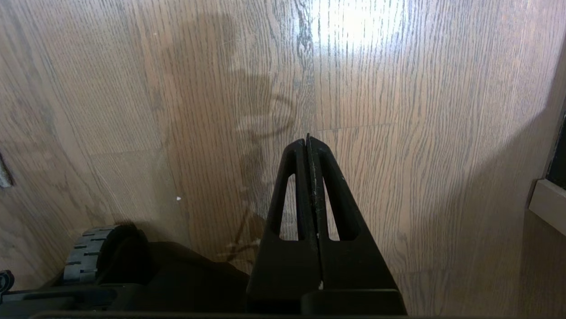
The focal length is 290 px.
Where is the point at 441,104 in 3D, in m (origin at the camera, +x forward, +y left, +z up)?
(0.447, -0.243, 0.085)

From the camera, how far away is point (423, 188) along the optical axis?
505 millimetres

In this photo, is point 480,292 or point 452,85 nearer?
point 452,85

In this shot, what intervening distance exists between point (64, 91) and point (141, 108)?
11.7 cm

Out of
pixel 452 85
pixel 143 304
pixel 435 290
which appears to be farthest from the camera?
pixel 435 290

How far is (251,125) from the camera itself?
45.6cm

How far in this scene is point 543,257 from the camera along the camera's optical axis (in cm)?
57.1

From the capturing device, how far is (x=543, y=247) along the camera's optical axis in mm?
560

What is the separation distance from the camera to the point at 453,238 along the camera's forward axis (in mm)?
550

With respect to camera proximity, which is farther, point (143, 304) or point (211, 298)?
point (211, 298)

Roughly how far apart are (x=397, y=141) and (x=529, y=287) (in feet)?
1.515

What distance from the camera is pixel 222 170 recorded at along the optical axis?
1.597 feet

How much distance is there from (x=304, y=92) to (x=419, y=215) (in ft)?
1.014

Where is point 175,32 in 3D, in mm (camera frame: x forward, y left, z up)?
(403, 152, 178)

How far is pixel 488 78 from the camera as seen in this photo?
0.433 meters

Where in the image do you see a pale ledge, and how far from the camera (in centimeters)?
[549,203], 47.1 centimeters

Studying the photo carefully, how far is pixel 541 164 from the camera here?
488 millimetres

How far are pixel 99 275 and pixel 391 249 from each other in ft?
1.622
